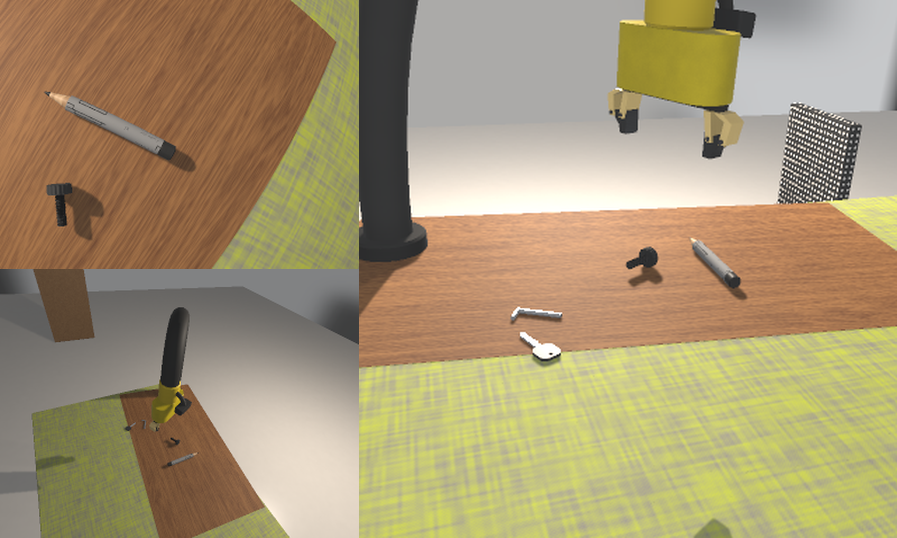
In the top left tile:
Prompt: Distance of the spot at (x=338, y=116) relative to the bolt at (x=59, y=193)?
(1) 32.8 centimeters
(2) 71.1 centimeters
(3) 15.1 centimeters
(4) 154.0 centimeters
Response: 1

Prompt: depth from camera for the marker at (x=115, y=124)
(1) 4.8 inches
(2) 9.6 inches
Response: 2

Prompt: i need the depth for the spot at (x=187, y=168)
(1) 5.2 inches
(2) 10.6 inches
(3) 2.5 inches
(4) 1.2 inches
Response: 2

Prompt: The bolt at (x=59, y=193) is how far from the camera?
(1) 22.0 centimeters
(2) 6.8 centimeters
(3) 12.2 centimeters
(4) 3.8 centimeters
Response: 1

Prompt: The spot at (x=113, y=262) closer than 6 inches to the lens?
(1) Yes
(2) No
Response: 2

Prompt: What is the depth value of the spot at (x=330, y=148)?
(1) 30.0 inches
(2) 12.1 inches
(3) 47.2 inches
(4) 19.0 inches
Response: 2

